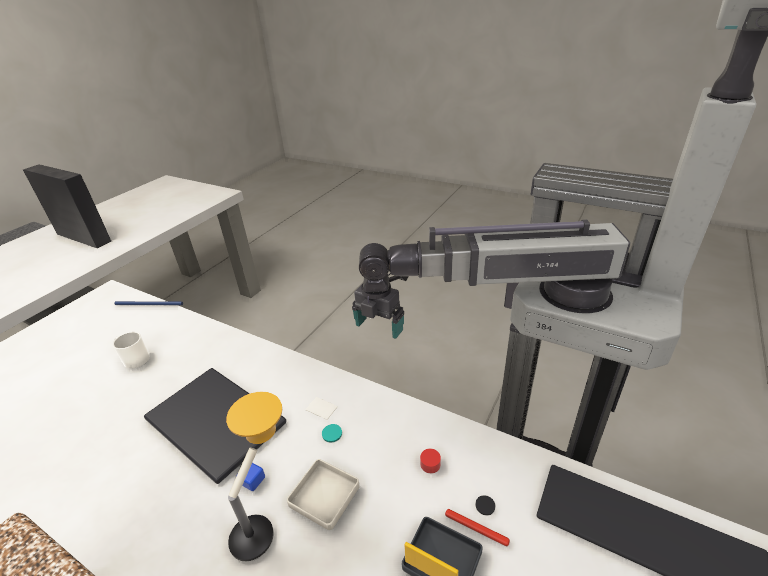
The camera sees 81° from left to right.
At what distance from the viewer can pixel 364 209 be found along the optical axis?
4.126 meters

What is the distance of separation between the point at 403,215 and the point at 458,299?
4.251 feet

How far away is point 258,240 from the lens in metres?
3.754

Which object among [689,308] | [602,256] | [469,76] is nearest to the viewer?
[602,256]

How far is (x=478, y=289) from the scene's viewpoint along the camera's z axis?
3.024 meters

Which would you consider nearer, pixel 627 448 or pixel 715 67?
pixel 627 448

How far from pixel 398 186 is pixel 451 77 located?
42.96 inches

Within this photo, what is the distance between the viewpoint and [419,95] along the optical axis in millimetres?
4195

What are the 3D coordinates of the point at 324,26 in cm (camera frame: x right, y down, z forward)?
(-56.5, -248.1, 430.0)

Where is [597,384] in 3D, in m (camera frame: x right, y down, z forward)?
(0.618, 0.279, 1.311)

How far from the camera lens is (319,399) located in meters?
1.357

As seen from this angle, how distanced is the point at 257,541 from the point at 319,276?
7.714 feet

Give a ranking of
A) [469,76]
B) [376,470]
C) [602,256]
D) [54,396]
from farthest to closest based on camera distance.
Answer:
[469,76] > [54,396] > [376,470] > [602,256]

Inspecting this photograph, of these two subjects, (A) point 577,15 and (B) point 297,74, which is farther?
(B) point 297,74

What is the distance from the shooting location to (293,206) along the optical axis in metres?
4.264

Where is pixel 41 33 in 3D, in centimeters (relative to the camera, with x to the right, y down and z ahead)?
(-231.1, -171.8, 305.8)

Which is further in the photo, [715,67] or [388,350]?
[715,67]

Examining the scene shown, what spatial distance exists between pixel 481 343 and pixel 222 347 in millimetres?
1519

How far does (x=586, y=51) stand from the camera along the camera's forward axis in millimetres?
3374

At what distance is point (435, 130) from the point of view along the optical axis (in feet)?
14.103

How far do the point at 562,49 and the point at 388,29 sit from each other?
1.513 meters

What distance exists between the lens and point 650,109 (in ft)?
11.048

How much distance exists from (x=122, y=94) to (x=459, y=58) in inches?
108.90
